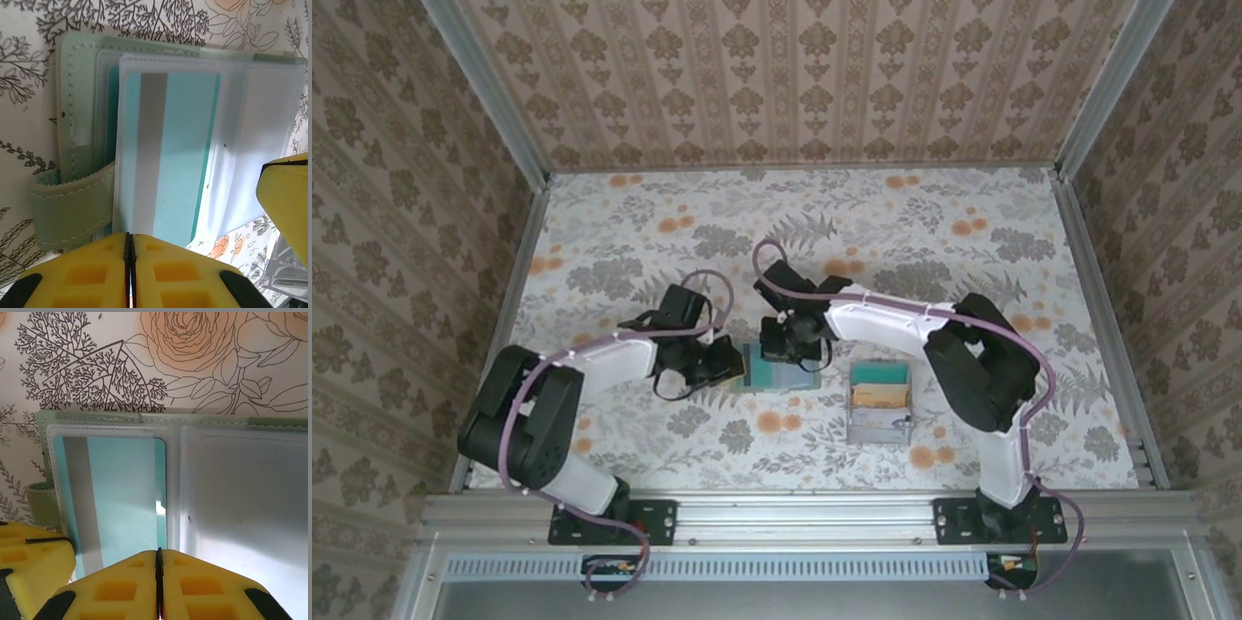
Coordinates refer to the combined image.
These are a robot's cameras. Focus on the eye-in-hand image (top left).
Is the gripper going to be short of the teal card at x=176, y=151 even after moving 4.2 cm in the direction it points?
No

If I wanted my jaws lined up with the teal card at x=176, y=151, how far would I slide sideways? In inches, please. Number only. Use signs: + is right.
0.7

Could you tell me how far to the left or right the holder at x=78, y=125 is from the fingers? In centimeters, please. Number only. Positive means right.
-1.7

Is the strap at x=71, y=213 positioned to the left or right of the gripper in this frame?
left

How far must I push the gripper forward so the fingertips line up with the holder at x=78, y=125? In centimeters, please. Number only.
0.7

